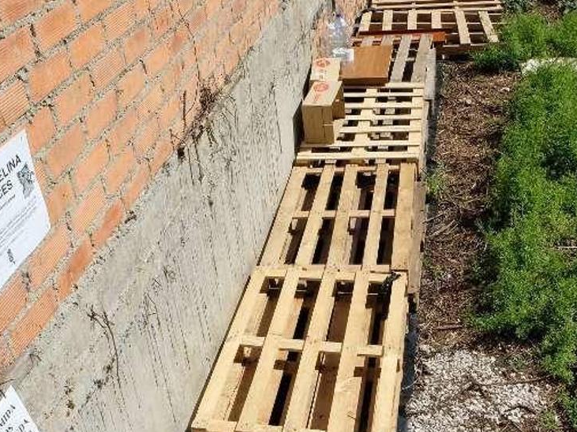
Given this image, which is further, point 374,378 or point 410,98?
point 410,98

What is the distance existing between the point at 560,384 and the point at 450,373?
565mm

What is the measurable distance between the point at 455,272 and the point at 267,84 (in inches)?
65.5

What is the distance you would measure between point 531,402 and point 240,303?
5.14ft

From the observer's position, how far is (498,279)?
4.09 metres

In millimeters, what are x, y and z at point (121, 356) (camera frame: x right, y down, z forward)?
(-599, 508, 2600)

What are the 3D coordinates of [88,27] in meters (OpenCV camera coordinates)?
(-0.65, -0.62, 2.39)

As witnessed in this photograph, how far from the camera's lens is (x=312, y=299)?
384 centimetres

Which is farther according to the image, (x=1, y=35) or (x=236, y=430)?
(x=236, y=430)

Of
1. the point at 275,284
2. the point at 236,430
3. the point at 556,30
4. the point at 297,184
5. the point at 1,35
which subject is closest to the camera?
the point at 1,35

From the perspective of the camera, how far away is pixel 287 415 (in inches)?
117

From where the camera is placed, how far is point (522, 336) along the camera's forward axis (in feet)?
12.3

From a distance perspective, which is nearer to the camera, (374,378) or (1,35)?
(1,35)

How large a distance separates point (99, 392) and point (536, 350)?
2346 mm

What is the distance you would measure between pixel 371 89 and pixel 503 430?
3333 mm

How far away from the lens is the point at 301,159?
492 cm

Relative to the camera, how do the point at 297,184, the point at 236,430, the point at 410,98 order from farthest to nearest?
the point at 410,98, the point at 297,184, the point at 236,430

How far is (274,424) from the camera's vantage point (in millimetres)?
3339

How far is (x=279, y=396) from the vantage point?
3.45 m

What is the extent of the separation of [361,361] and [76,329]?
144cm

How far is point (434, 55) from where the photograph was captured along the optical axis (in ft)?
22.4

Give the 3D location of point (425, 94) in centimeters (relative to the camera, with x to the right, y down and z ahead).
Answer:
(117, -103, 588)

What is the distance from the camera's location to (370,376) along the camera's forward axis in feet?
10.8
